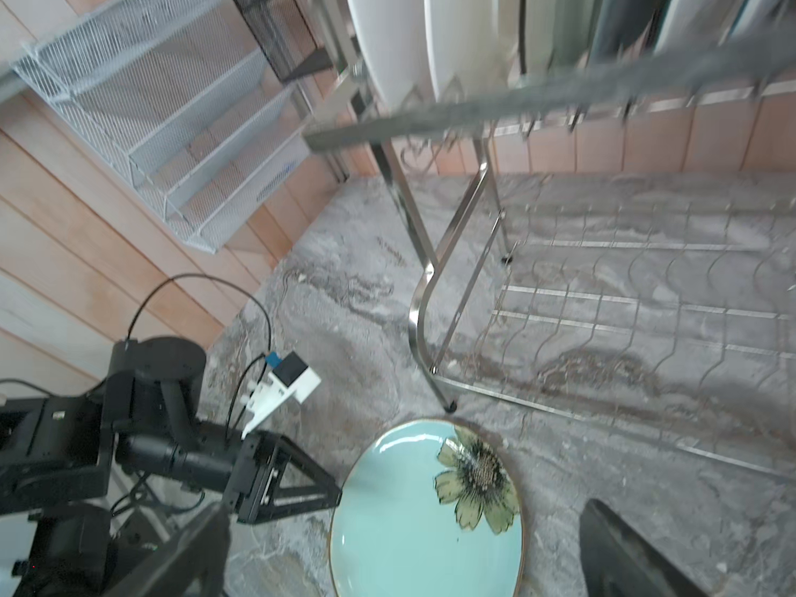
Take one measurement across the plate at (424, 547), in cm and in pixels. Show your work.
Actual size ≈ 20.5 cm
Edges: (329, 530), (525, 530)
Size in the image = 525 - 329 = 196 px
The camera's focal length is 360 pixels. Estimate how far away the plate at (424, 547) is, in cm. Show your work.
Distance from the camera = focal length * actual size / size in the image = 360 * 20.5 / 196 = 37.7 cm
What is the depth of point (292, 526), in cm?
43.0
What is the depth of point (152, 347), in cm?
31.8
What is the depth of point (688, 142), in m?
0.499
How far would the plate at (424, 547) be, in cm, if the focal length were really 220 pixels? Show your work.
Distance from the camera = focal length * actual size / size in the image = 220 * 20.5 / 196 = 23.0 cm
